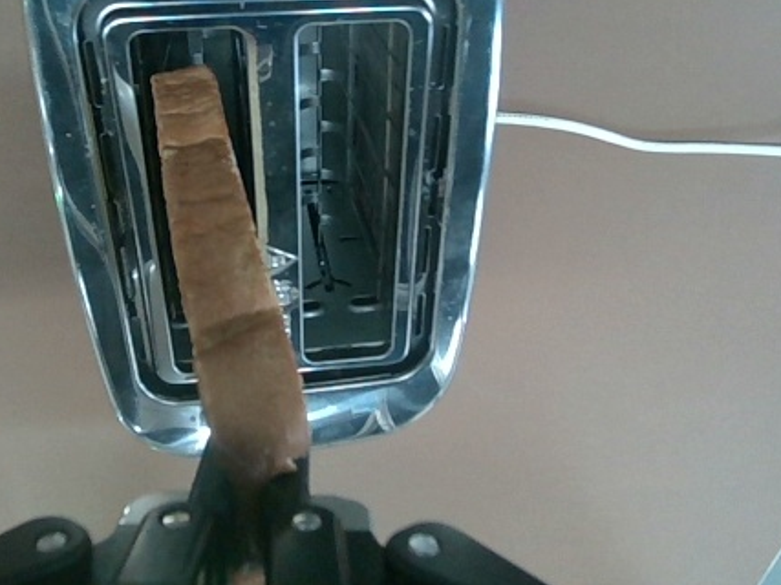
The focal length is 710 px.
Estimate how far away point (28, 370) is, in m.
0.500
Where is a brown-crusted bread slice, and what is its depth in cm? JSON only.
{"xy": [246, 364], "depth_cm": 14.6}
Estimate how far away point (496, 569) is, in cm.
10.5
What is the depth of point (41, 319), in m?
0.479
